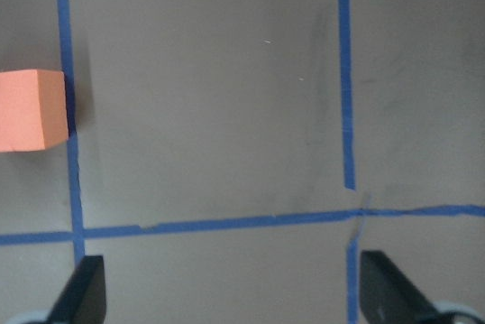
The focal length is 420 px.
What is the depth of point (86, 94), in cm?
36.5
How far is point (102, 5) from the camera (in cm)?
35.9
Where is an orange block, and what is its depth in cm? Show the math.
Position in the image: (13, 110)
Opposite edges: (10, 71), (14, 151)
Size in pixels = √((14 − 10)² + (151 − 71)²) = 80 px
Actual size ≈ 5.8 cm
Distance from the camera = focal length × actual size ÷ size in pixels = 420 × 5.8 ÷ 80 = 30.4 cm
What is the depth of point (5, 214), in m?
0.37
